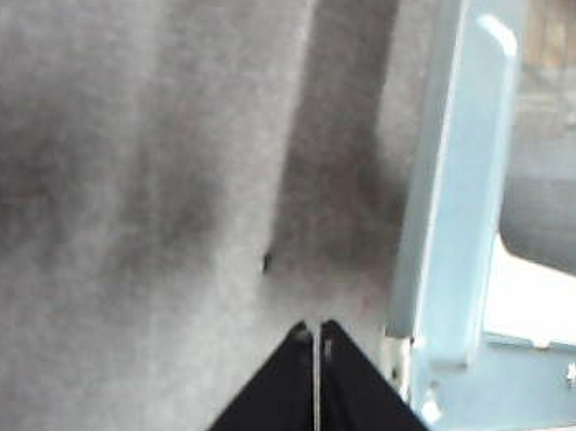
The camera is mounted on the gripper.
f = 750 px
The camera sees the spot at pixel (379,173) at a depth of 8 in.
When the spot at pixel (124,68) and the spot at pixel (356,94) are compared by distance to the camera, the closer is the spot at pixel (124,68).
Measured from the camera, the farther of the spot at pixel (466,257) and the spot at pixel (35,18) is the spot at pixel (466,257).
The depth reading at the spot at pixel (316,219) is 7 in.
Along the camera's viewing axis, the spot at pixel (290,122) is 7 in out.
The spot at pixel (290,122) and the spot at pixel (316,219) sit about 1 in from each other.
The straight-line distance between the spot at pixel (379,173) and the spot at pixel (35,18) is 4 in.
